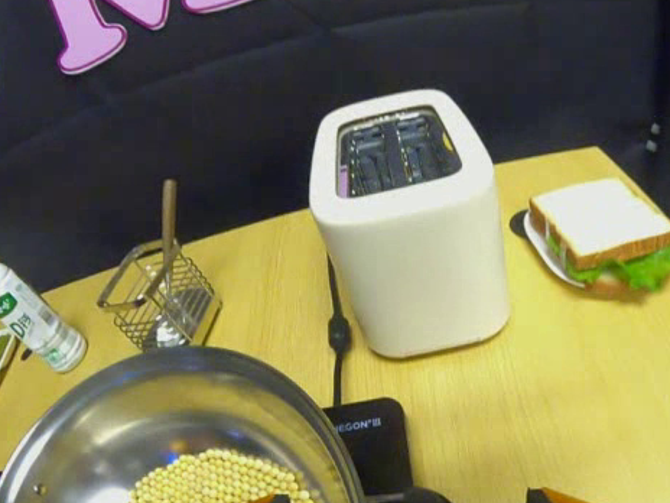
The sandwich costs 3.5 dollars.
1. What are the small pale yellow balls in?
The metal pan
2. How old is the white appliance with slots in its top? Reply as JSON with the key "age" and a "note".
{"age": null, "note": "The photo can't show how old it is."}
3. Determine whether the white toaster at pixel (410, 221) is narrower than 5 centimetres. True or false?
false
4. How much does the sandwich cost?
3.5 dollars
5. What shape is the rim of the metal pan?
The rim of the metal pan is round.
